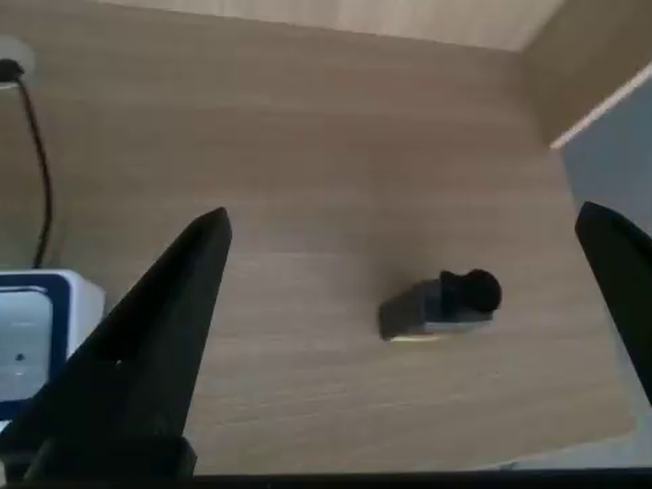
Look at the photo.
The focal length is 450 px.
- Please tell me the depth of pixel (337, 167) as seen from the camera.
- 44.7 cm
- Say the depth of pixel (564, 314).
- 46.0 cm
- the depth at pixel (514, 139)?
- 51.3 cm
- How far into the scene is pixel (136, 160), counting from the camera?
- 40.0 cm
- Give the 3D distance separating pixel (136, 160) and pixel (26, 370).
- 18.4 cm
